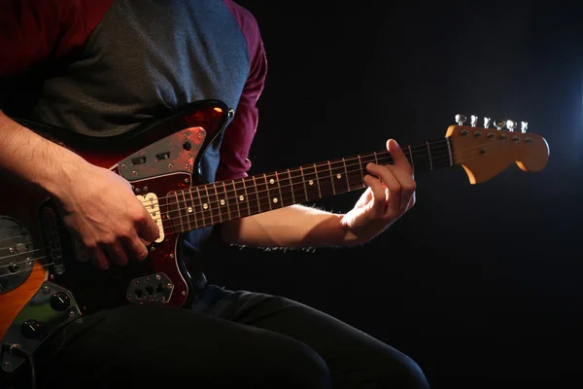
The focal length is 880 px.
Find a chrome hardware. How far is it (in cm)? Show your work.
Position in the image: (164, 156)
Endpoints: (120, 174), (205, 137)
Apparent span = √((205 - 120)² + (174 - 137)²) = 93 px
Physical span ≈ 12.8 cm
Distance = focal length · physical span / apparent span = 880 · 12.8 / 93 = 121.1 cm
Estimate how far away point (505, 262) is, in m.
1.80
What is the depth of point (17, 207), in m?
1.14
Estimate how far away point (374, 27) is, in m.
1.80
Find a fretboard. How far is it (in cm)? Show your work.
Position in the image: (289, 188)
Endpoints: (166, 214), (449, 150)
Apparent span = √((449 - 166)² + (214 - 150)²) = 290 px
Physical span ≈ 41.5 cm
Distance = focal length · physical span / apparent span = 880 · 41.5 / 290 = 125.9 cm
